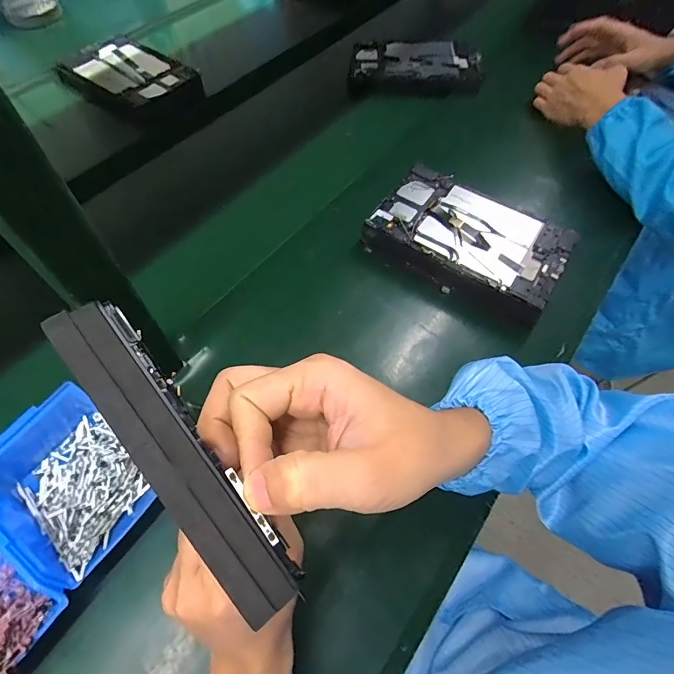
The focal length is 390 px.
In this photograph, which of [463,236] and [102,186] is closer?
[463,236]

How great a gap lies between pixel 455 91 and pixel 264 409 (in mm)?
764

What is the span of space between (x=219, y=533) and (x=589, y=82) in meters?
0.80

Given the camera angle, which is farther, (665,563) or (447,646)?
(447,646)

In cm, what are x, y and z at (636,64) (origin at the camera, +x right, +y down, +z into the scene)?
(52.2, -47.6, 72.0)

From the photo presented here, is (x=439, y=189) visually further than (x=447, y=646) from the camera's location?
Yes

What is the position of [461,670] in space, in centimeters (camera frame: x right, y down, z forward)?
(11.8, 31.8, 36.6)

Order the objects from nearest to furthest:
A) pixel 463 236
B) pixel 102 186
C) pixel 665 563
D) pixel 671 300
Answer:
pixel 665 563 → pixel 463 236 → pixel 102 186 → pixel 671 300

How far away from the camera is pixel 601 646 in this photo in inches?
9.20

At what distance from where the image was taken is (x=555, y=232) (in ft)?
1.70

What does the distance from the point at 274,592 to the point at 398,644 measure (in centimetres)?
25.4

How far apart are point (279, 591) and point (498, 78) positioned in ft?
2.95

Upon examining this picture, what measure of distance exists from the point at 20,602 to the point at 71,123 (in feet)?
3.22

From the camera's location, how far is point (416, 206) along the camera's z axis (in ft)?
1.79

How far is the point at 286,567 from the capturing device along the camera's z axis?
0.16m

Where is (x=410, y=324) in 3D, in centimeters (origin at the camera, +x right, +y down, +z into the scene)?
(9.1, -1.4, 49.4)

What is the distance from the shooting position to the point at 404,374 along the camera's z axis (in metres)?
0.46

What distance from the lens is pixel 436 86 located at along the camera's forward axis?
0.73 metres

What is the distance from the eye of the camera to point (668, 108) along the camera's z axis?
0.70 meters

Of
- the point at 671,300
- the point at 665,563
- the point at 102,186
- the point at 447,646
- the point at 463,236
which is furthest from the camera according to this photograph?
the point at 671,300

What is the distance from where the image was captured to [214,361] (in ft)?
1.48

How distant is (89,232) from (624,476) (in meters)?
0.41

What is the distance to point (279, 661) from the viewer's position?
249 mm
